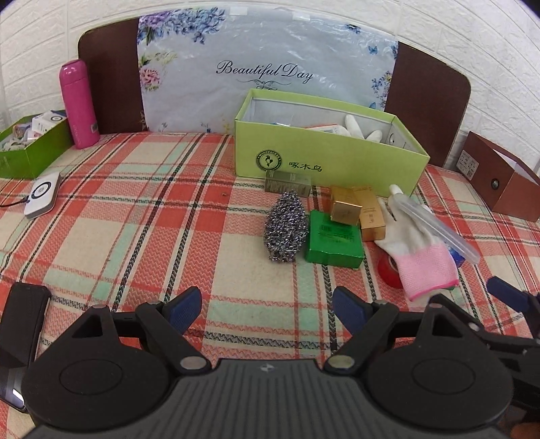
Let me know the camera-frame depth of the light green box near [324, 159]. About 31.9cm
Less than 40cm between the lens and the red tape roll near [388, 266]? Yes
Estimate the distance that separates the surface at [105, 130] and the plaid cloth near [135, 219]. About 34.5cm
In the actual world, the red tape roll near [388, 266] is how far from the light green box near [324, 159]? About 16.2cm
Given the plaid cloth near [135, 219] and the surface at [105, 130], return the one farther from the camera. The surface at [105, 130]
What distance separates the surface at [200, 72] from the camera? About 38.1cm
